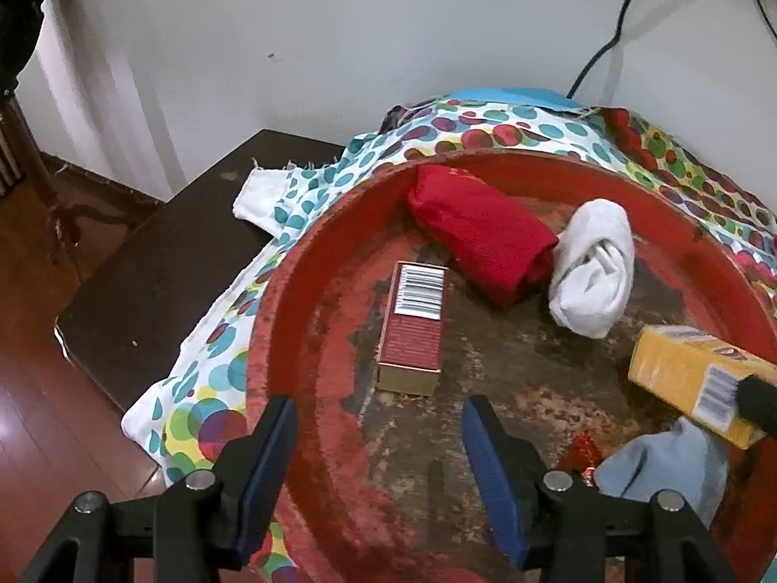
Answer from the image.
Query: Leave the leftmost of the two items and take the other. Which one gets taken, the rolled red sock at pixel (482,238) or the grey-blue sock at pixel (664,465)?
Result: The grey-blue sock
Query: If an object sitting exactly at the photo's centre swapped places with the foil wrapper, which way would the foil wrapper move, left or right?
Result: Left
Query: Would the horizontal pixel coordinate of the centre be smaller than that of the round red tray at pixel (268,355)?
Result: No
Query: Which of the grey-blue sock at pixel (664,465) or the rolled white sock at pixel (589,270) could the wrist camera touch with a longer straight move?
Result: The rolled white sock
